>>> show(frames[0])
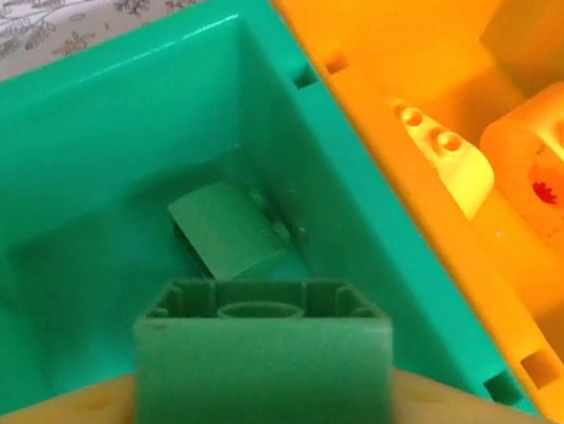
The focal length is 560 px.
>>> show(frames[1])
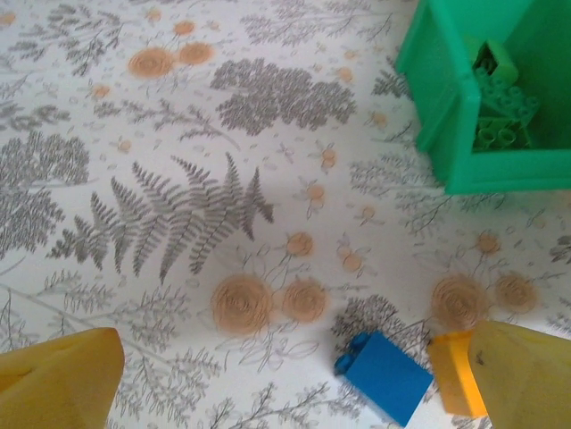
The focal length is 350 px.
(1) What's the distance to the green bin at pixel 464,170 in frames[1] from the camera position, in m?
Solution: 0.232
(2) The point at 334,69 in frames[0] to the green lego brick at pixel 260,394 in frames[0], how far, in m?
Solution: 0.104
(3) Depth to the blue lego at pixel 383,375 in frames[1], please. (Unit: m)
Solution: 0.184
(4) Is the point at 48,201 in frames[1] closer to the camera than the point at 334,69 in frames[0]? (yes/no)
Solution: no
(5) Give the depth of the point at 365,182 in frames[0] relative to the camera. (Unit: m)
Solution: 0.138
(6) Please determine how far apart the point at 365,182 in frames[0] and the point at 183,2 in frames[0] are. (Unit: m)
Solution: 0.156
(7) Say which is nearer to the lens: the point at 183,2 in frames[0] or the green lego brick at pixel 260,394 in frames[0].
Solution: green lego brick at pixel 260,394 in frames[0]
